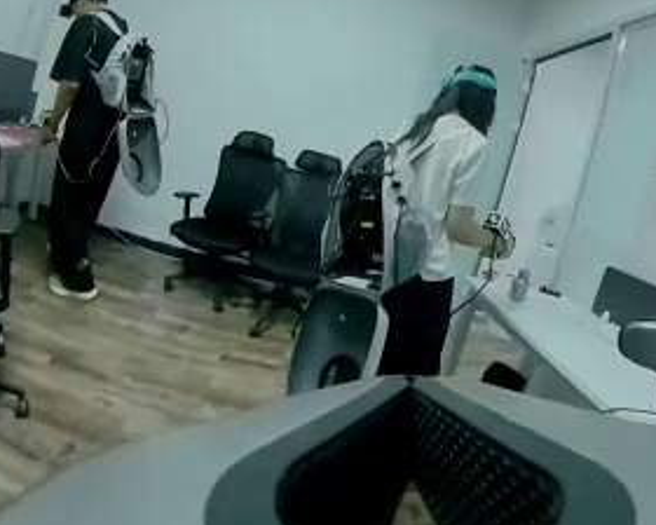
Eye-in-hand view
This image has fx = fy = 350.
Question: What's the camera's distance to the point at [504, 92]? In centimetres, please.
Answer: 240.7 cm, roughly.

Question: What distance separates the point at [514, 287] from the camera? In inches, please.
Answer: Roughly 56.4 in from the viewpoint.

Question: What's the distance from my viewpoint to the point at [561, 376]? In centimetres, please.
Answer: Estimated at 87.9 cm.

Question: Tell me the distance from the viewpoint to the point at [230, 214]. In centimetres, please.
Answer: The depth is 259.3 cm.

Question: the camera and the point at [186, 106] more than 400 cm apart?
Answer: Nope.

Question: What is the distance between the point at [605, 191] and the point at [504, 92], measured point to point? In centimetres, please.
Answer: That's roughly 143.9 cm.

